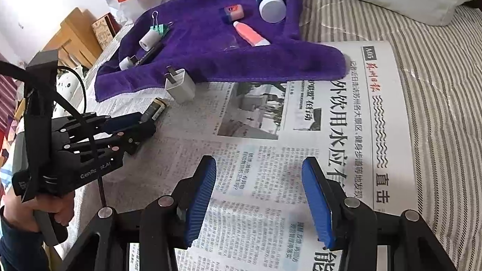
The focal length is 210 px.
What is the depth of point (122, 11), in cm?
43.8
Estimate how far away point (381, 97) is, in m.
0.170
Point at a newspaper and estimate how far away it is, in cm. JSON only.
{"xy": [324, 131], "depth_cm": 17.2}
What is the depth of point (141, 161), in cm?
20.4
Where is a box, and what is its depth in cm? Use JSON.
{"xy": [155, 109], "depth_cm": 23.4}
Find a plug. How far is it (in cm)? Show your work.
Pixel: (181, 87)
Opposite edges: (168, 92), (189, 75)
Span in pixels = √((189 − 168)² + (92 − 75)²) = 27 px
Physical span ≈ 3.0 cm
Distance from the camera = focal length × physical span ÷ span in pixels = 210 × 3.0 ÷ 27 = 23.3 cm
